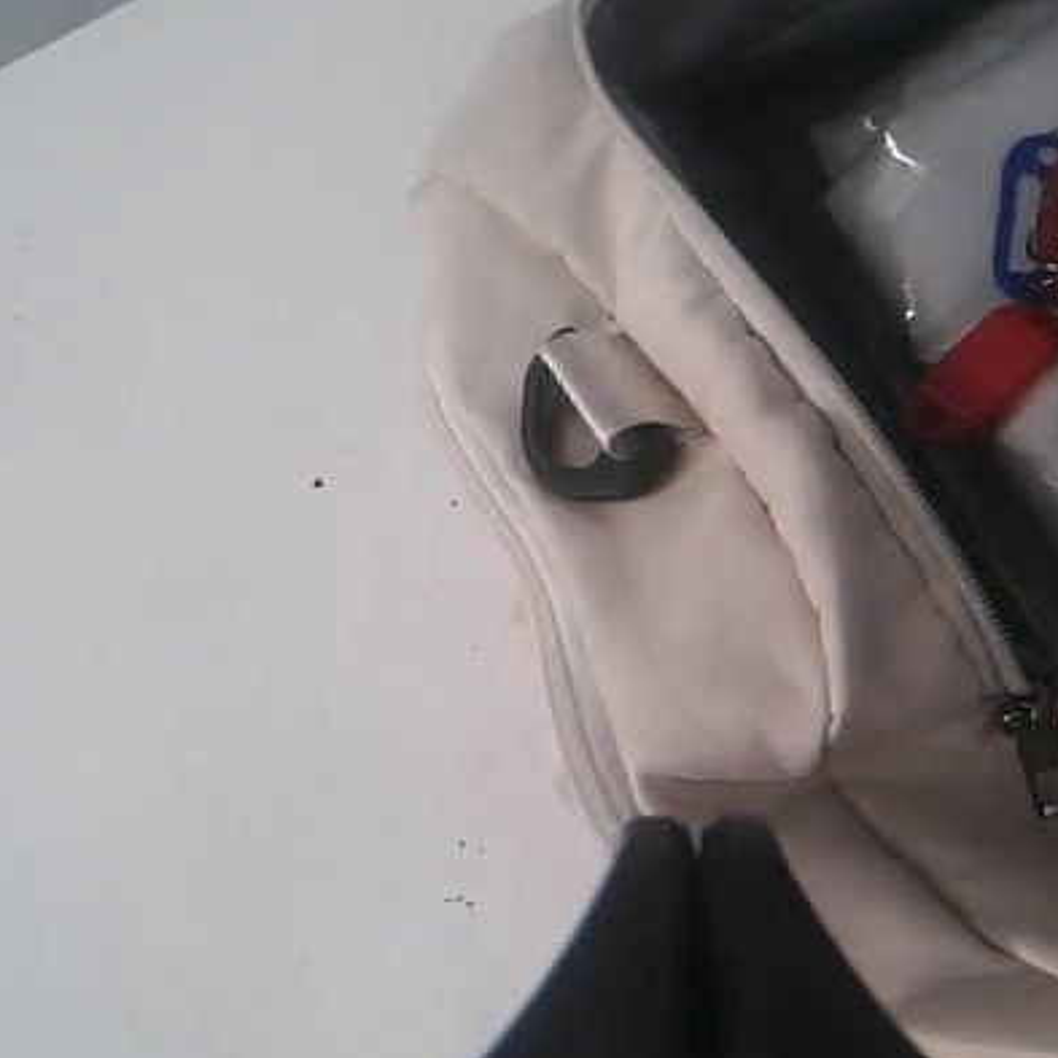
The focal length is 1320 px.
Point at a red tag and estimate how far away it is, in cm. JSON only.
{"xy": [970, 391], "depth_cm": 33.6}
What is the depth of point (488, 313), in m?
0.31
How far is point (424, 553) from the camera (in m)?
0.45
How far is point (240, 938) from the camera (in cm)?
40.7
